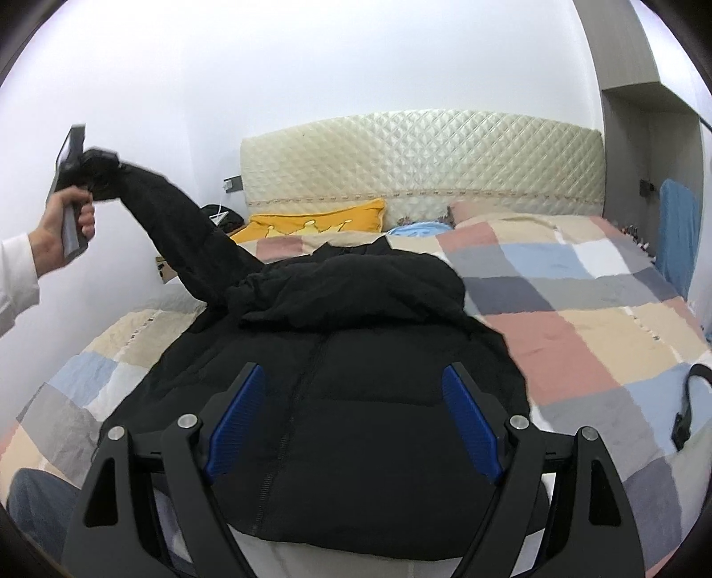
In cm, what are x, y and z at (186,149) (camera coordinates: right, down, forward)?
(-101.2, -88.5, 127.8)

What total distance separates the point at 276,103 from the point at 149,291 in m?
1.145

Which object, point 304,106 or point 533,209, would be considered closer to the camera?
point 533,209

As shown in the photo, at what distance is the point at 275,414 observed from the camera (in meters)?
0.282

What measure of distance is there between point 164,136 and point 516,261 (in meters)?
1.778

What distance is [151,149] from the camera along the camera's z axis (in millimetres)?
1032

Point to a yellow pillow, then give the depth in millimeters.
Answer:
(311, 222), 1027 millimeters

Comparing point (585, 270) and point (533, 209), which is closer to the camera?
point (585, 270)

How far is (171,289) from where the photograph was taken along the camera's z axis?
30.48 inches

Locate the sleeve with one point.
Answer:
[177, 222]

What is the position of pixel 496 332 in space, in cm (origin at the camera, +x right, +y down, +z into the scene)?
(21.6, 5.8, 36.8)

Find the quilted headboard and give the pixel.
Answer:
[423, 155]

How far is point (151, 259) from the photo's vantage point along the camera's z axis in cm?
115.1

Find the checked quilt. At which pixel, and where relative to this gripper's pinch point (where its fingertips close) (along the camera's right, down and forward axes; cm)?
[578,311], offset (48.5, 0.1, 31.1)

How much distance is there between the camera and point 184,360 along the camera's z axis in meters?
0.384

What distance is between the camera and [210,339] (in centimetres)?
44.2

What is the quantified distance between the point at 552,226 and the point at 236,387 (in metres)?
0.952

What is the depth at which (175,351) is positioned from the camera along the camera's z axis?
39.5 centimetres

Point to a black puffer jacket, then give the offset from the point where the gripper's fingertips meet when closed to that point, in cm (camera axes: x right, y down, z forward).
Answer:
(356, 355), offset (0.4, 4.9, 24.3)

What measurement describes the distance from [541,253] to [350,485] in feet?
2.514

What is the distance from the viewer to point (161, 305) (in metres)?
0.681

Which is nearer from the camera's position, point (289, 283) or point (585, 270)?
point (289, 283)
